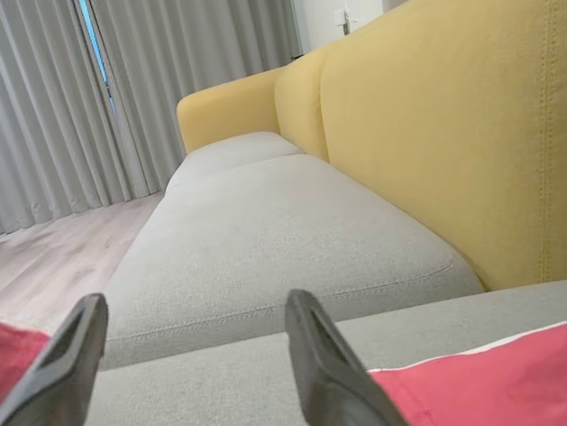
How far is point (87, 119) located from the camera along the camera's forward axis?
134.74 inches

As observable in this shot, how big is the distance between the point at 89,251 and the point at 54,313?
31.45 inches

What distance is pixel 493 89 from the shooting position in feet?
1.856

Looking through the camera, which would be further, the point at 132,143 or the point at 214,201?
the point at 132,143

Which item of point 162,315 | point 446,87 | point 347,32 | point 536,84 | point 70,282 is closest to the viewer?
point 536,84

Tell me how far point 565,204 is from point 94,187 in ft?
11.576

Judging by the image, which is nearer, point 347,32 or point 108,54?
point 347,32

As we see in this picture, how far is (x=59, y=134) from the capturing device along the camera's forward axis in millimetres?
3412

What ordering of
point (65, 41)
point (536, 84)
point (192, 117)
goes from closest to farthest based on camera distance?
point (536, 84)
point (192, 117)
point (65, 41)

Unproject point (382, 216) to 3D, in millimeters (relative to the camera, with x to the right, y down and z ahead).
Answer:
(155, 8, 771)

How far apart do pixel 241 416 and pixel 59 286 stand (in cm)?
181.2

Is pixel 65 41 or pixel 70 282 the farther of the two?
pixel 65 41

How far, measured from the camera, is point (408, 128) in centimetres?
81.7

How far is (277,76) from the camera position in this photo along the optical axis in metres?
2.681

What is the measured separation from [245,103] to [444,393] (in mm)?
2565

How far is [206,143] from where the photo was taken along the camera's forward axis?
2766mm

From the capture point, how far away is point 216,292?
1.947 feet

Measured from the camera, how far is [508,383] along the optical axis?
0.830 feet

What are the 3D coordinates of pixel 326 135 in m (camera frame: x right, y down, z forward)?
(0.132, -0.248, 1.560)

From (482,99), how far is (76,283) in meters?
1.734

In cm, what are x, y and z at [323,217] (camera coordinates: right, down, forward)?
(6.4, 0.8, 78.7)

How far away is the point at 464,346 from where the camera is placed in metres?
0.362

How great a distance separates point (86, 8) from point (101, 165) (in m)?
1.146
